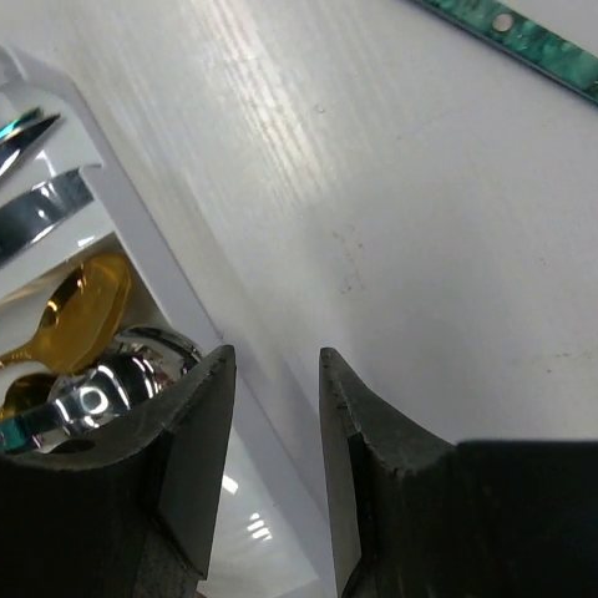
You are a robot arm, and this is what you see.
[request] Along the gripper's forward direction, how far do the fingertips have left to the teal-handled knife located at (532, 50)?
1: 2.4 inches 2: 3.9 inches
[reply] 2
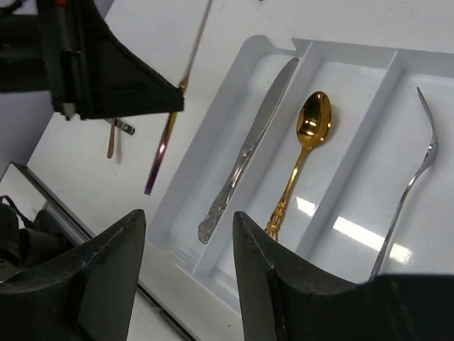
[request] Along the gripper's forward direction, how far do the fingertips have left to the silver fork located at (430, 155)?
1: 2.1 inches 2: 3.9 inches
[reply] 2
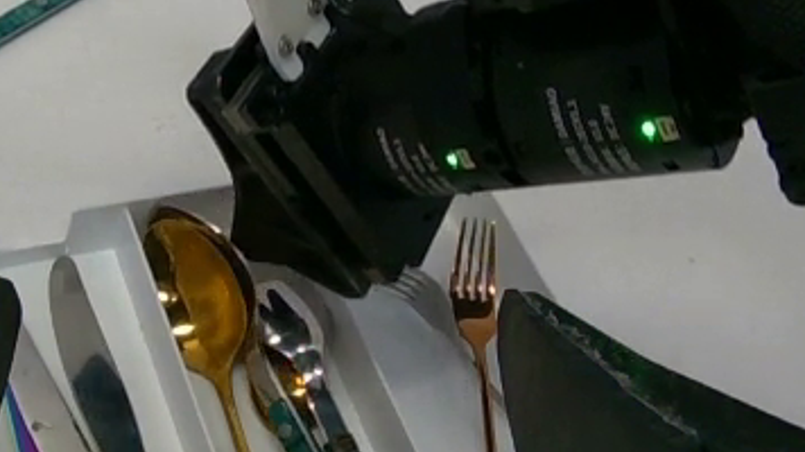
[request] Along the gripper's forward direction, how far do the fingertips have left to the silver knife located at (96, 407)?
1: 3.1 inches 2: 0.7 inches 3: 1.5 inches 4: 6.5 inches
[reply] 1
